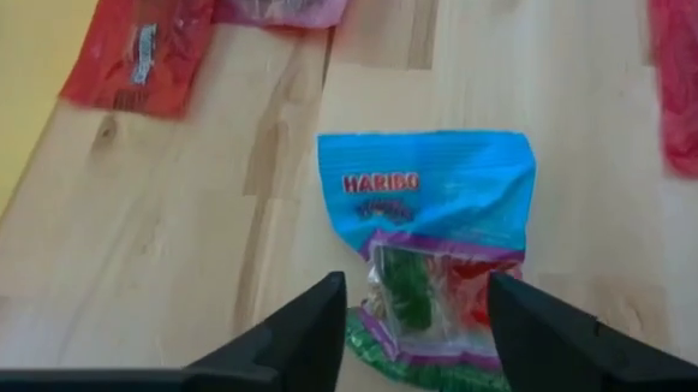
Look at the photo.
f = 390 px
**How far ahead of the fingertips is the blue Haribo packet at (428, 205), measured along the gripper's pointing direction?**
1.2 cm.

